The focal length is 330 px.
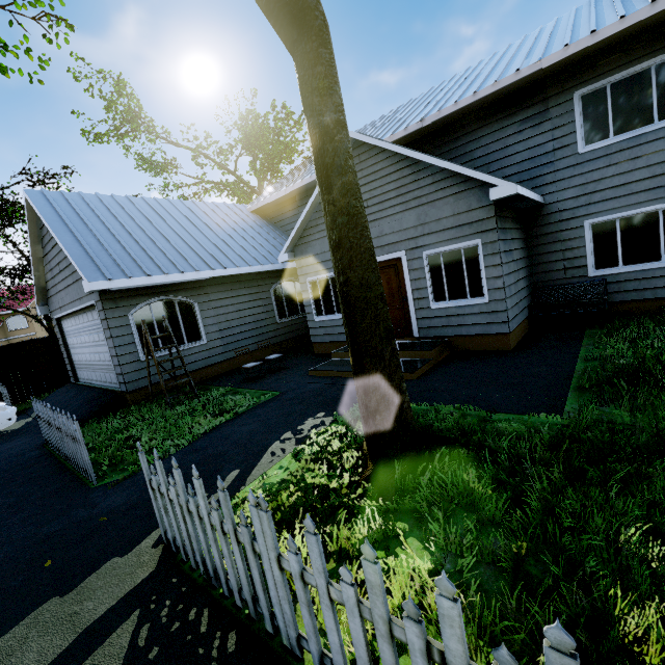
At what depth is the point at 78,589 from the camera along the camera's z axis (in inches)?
122

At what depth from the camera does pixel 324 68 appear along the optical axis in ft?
11.0

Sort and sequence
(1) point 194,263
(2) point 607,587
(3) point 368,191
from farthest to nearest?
(1) point 194,263 → (3) point 368,191 → (2) point 607,587

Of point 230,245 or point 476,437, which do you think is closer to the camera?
point 476,437

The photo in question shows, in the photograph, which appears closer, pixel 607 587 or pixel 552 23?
pixel 607 587

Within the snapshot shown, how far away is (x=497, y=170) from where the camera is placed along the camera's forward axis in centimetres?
929

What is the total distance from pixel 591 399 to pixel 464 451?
1987mm

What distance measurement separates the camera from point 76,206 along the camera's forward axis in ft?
33.1

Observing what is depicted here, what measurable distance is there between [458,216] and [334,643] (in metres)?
7.53

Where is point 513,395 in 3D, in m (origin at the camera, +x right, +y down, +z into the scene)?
(2.79, 0.97, 5.12)

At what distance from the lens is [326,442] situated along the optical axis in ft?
16.0

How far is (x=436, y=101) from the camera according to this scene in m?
10.5

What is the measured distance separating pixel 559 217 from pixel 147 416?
1132 cm

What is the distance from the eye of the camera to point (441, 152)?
10078mm

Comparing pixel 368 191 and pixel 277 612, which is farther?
pixel 368 191

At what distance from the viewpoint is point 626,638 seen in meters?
1.87

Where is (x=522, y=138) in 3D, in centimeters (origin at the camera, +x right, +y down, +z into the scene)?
(499, -510, 876)

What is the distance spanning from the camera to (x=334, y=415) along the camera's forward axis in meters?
5.76

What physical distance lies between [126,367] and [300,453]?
6621 millimetres

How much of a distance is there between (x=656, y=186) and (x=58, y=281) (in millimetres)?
16450

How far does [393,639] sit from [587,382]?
198 inches

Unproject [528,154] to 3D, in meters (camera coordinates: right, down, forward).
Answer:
(5.16, -4.69, 8.76)

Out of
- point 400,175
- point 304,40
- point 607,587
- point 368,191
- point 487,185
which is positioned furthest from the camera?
point 368,191
